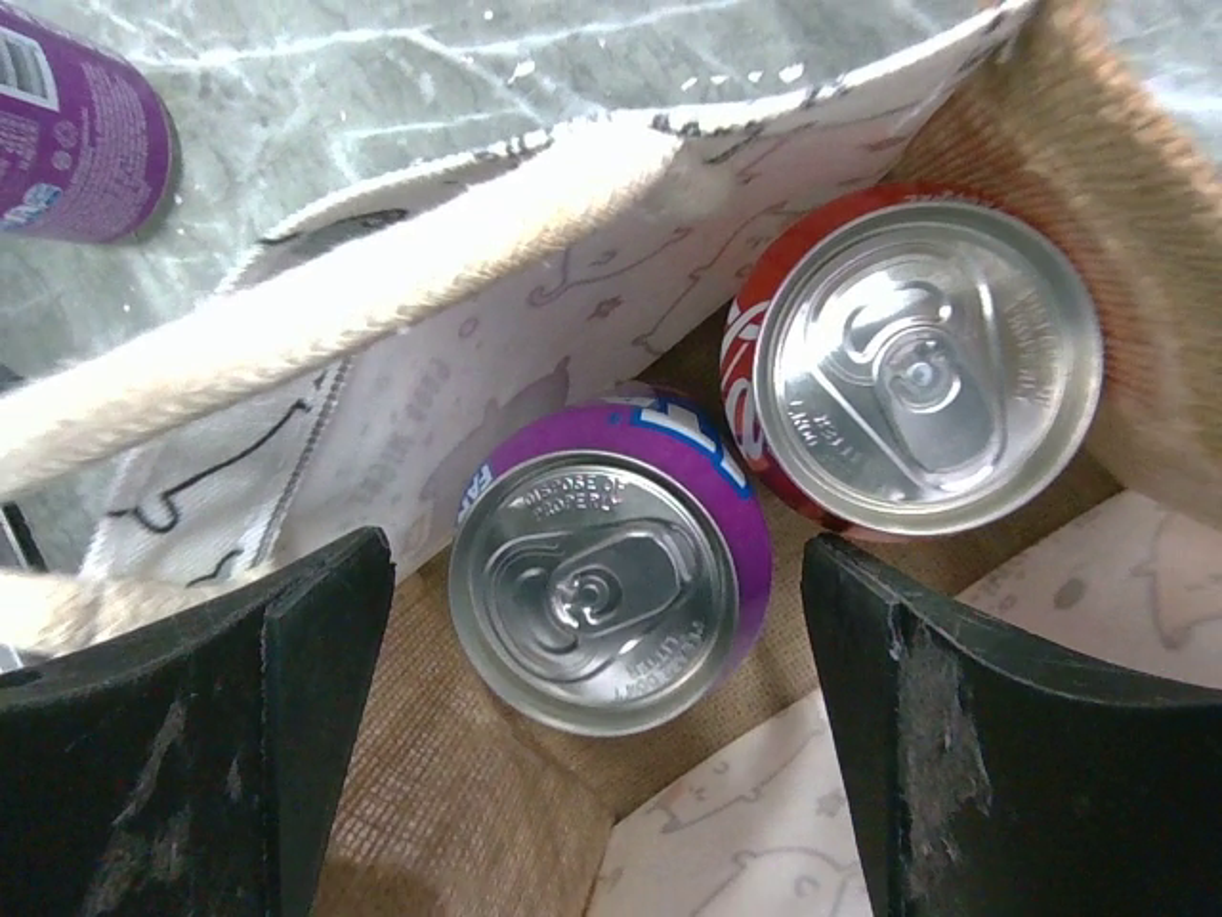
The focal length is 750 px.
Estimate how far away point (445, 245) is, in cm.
7.2
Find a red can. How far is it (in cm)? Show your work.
Pixel: (913, 342)
Edge pixels: (757, 264), (1062, 467)
Apparent size = √((1062 - 757)² + (467 - 264)²) = 366 px
True size ≈ 5.9 cm
Depth = focal length · true size / apparent size = 750 · 5.9 / 366 = 12.1 cm
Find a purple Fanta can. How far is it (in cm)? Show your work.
Pixel: (613, 554)
Edge pixels: (463, 641), (753, 495)
Apparent size = √((753 - 463)² + (641 - 495)²) = 325 px
True size ≈ 6.1 cm
Depth = focal length · true size / apparent size = 750 · 6.1 / 325 = 14.1 cm
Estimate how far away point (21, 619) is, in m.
0.10
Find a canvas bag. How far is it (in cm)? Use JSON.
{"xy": [1012, 134], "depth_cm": 10.0}
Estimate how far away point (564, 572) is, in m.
0.14
